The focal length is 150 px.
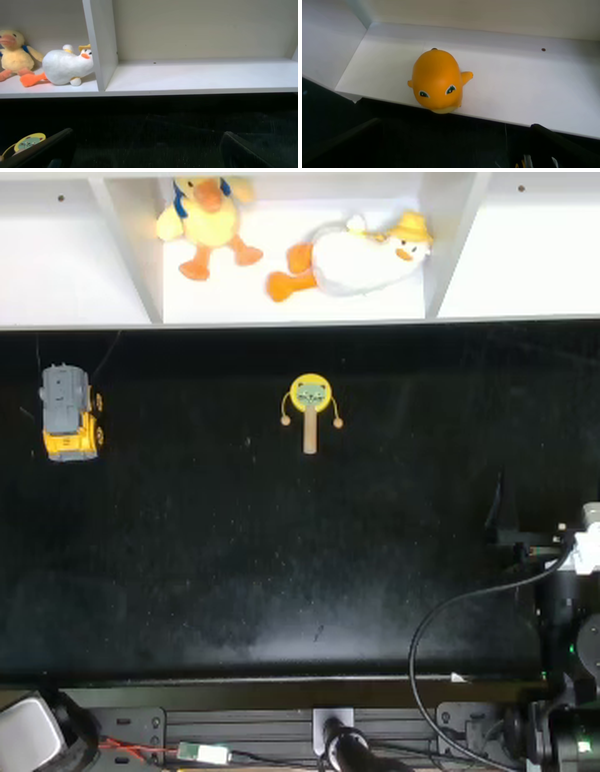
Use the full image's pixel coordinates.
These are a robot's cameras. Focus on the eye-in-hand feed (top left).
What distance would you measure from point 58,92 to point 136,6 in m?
0.289

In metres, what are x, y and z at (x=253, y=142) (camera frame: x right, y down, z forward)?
(0.202, 0.110, 0.291)

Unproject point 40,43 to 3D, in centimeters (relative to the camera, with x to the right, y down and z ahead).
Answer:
(-30.7, -11.9, 43.3)

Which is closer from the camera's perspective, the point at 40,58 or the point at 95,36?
the point at 95,36

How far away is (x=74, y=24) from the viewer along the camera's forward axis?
0.412 metres

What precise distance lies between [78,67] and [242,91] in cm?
35.2

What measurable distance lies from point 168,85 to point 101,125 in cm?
17.5

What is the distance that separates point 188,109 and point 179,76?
0.284 ft

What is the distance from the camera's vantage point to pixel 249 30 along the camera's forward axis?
44.6cm

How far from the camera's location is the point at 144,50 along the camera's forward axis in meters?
0.468

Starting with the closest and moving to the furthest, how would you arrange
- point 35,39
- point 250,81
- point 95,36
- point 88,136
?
point 95,36, point 88,136, point 250,81, point 35,39

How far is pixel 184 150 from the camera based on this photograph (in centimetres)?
28.3

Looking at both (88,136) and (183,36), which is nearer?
(88,136)

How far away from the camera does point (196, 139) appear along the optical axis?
304mm

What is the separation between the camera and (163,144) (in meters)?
0.296

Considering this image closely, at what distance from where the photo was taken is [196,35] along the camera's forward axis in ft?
1.475

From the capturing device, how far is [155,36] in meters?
0.448
